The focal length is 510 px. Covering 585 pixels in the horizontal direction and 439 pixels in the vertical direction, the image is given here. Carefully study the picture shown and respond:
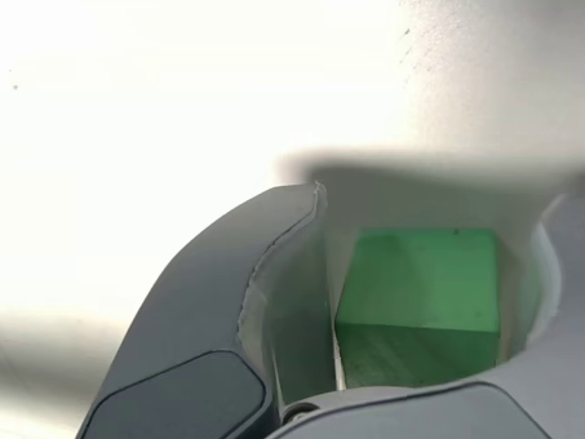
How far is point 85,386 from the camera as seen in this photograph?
264mm

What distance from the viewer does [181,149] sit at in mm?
157

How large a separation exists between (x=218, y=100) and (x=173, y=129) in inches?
0.76

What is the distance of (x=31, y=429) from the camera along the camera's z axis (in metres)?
0.315

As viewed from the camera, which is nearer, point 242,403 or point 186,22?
point 242,403

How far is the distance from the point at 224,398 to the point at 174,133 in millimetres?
102

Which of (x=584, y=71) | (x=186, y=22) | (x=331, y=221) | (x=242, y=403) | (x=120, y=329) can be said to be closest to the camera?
(x=242, y=403)

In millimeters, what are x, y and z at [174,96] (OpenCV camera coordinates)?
(-33, -35, 146)

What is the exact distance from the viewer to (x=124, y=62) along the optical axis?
14.4 centimetres

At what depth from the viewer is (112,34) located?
5.52 inches

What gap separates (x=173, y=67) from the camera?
141mm

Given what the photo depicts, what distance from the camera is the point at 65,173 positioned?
0.579ft

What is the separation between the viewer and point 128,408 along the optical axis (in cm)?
6.9

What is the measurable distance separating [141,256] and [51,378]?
0.415 ft

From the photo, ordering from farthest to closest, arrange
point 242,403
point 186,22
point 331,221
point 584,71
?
point 331,221 → point 186,22 → point 584,71 → point 242,403

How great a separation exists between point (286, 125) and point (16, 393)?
24.8cm

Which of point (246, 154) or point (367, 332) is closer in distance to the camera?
point (367, 332)

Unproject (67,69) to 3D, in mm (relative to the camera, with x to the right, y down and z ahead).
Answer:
(-65, -44, 151)

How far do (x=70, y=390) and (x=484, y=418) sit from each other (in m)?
0.265

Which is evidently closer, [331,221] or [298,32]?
[298,32]

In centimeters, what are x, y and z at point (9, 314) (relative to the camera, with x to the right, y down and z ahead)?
(-13.2, 4.5, 24.0)

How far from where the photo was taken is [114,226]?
18.5 centimetres

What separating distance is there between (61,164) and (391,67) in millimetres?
116
